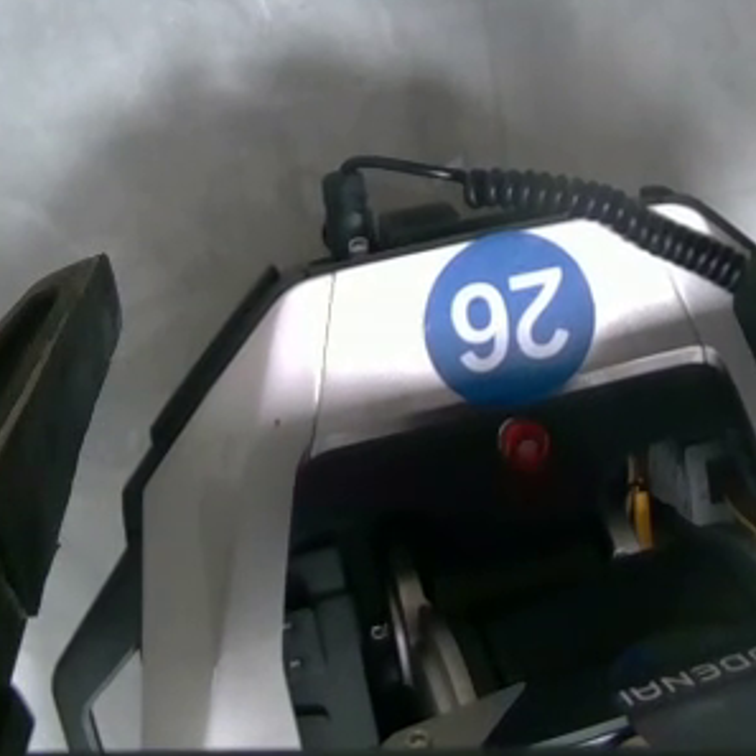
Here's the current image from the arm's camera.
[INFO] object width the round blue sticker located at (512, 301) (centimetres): 9.7
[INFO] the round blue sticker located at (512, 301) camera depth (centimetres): 45.5
